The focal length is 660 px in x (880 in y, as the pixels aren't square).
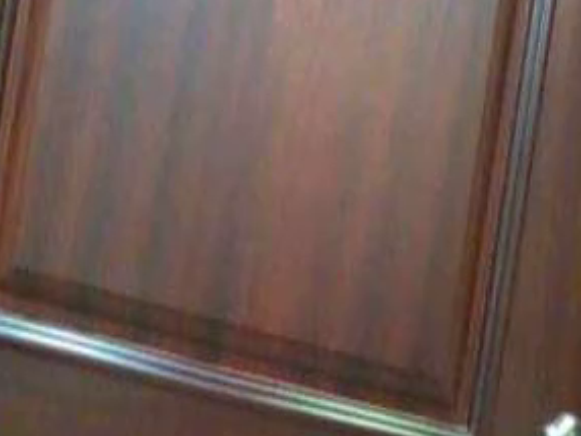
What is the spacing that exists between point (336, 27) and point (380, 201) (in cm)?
11.6

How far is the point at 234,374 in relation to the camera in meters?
0.54

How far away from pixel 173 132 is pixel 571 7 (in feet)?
1.15

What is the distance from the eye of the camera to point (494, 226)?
567 millimetres

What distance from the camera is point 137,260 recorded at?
1.785ft

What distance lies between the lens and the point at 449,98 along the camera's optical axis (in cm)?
57.6

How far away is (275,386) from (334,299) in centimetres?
7.4

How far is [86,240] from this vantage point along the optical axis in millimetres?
541

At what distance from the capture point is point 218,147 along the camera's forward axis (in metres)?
0.56

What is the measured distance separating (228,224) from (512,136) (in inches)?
9.79

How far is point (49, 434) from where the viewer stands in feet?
1.72

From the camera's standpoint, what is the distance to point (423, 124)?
573mm

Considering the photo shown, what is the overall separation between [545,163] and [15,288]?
17.55 inches

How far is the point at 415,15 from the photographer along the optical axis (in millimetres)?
581

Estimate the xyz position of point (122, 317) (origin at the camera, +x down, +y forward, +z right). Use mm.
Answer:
(61, 539, -135)

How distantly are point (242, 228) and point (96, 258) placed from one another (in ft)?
0.39

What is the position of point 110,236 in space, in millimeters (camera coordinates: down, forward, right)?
(12, 544, -144)

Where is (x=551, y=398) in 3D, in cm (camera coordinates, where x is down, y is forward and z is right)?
(11.6, 55.5, 22.5)
